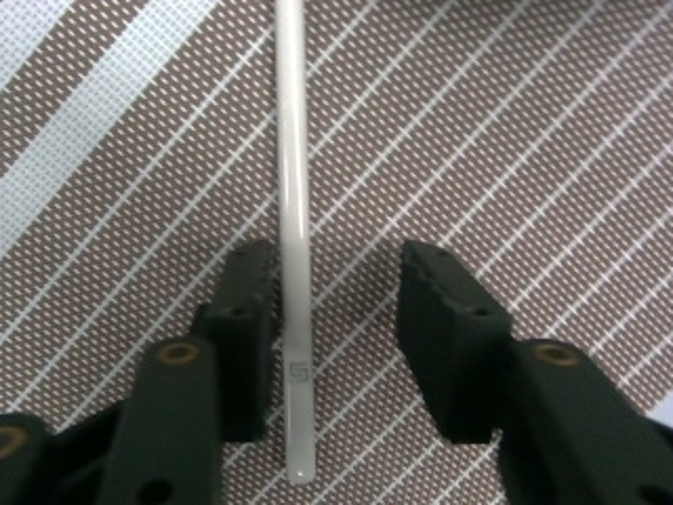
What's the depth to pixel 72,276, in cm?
10.4 centimetres

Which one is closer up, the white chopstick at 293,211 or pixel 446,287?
pixel 446,287

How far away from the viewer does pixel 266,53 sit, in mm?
101 millimetres

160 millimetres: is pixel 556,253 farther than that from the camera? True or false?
false

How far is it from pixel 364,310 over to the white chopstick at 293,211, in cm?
3.1 centimetres

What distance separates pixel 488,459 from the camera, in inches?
5.1 inches

